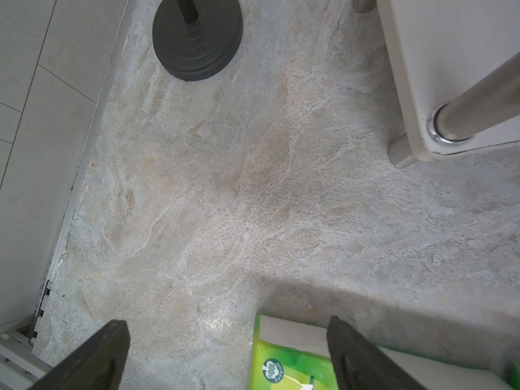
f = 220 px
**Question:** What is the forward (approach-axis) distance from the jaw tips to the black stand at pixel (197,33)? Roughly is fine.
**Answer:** 10 inches along the approach axis.

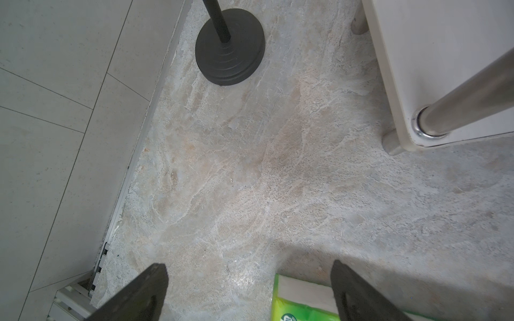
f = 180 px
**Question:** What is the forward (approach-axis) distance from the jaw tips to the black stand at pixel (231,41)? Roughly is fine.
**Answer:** 10 inches along the approach axis.

